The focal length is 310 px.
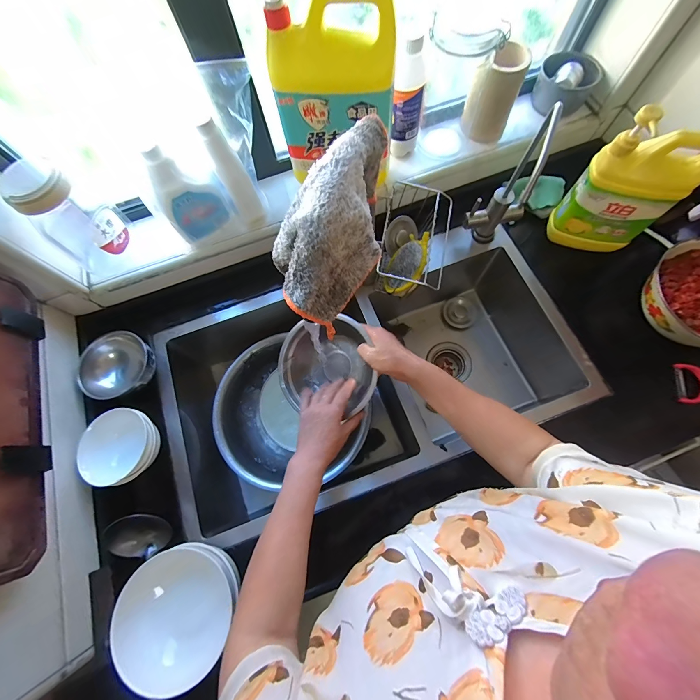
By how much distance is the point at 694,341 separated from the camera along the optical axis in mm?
523

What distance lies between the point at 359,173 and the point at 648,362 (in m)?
0.793

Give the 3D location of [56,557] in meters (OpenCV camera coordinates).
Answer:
(-0.395, 0.279, 0.421)

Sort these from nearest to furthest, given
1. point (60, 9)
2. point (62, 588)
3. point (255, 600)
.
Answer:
point (255, 600)
point (62, 588)
point (60, 9)

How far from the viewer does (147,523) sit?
0.484 m

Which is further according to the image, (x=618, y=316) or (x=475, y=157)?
(x=618, y=316)

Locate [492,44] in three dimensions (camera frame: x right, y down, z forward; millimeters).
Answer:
(209, -448, 459)

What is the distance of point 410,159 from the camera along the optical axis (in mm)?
628

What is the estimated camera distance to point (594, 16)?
22.60 inches

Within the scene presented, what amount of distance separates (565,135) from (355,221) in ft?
2.127

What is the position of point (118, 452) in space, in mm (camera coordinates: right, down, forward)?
(-365, 162, 495)

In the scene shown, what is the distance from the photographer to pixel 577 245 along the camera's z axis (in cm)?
61.8

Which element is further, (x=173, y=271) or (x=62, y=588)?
(x=173, y=271)

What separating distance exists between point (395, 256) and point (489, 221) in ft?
0.644

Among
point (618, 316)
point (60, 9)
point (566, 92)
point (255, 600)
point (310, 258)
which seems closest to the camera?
point (310, 258)

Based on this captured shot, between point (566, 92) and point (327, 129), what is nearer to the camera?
point (327, 129)

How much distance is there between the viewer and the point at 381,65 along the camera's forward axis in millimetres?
420

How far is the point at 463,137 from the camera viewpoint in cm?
62.6

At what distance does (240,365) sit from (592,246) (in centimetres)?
77.1

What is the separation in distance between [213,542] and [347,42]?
0.755m

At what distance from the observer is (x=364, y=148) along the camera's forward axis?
314 mm

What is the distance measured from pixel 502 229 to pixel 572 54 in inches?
13.27

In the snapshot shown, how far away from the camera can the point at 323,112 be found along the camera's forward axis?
46.2 cm
